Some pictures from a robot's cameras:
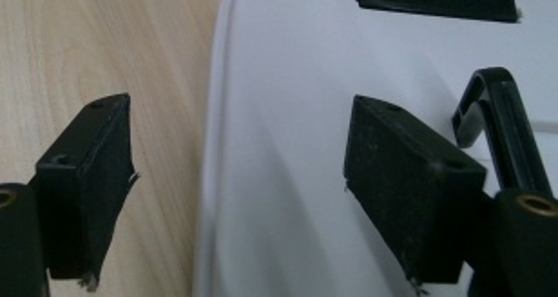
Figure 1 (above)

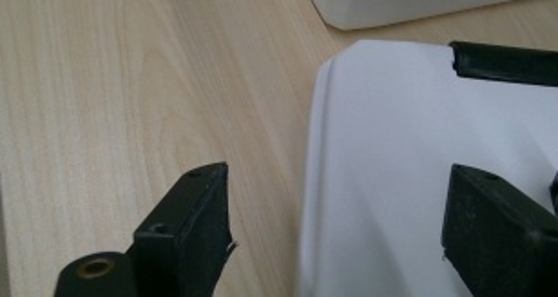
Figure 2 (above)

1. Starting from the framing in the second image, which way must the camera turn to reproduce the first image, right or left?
Right.
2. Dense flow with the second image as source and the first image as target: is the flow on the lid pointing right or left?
Left.
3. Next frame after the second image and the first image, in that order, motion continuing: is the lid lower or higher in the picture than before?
Higher.
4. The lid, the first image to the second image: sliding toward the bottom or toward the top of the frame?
Toward the bottom.
